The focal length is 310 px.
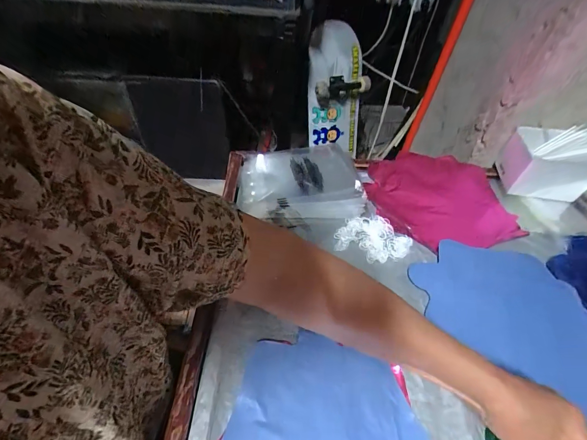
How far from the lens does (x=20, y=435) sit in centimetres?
18.5

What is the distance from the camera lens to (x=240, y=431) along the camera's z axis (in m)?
0.315

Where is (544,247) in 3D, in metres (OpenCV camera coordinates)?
(0.422, 0.046, 0.522)

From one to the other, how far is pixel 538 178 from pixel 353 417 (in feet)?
1.647

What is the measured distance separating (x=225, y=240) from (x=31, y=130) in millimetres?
135

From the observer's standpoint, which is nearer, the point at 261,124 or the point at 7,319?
the point at 7,319

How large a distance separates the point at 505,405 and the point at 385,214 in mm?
312

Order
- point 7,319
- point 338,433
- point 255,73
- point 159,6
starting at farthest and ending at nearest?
point 255,73, point 159,6, point 338,433, point 7,319

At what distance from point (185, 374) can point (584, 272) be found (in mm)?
575

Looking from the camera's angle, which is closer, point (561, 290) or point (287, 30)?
point (561, 290)

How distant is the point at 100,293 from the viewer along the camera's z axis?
8.33 inches

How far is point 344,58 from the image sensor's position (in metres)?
1.004

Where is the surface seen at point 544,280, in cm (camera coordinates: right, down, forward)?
(36.6, 8.8, 45.3)

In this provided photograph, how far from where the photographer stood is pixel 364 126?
1.776m

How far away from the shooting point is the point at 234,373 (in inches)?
13.59

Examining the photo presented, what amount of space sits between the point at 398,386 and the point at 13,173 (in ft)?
1.277

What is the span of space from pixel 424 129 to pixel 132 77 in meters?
0.912

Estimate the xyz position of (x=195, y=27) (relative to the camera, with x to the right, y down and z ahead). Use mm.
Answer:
(-264, -519, 837)

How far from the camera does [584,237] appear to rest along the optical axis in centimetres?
50.2

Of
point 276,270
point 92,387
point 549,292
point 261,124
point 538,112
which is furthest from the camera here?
point 261,124

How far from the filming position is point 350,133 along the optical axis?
1.216 m

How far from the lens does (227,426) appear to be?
315 millimetres

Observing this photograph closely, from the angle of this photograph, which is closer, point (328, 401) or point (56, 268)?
point (56, 268)
